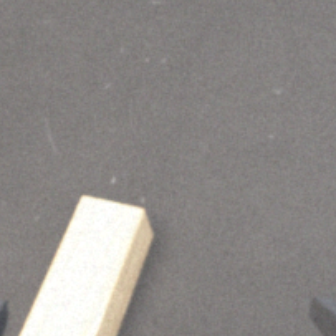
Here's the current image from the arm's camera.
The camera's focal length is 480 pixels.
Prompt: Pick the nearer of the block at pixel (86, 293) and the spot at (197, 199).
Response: The block at pixel (86, 293).

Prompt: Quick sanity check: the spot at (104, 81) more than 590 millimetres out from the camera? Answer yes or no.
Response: No.

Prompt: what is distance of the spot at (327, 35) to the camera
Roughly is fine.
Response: Approx. 263 millimetres.

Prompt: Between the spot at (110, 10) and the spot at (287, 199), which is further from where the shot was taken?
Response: The spot at (110, 10).

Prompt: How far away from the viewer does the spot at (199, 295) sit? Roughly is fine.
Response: Approx. 192 millimetres.

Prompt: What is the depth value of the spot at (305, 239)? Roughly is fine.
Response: Approx. 201 millimetres.

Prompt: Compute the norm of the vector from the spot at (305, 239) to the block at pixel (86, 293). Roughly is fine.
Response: Approx. 92 millimetres.

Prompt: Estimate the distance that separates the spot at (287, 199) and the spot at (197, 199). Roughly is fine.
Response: Approx. 38 millimetres.

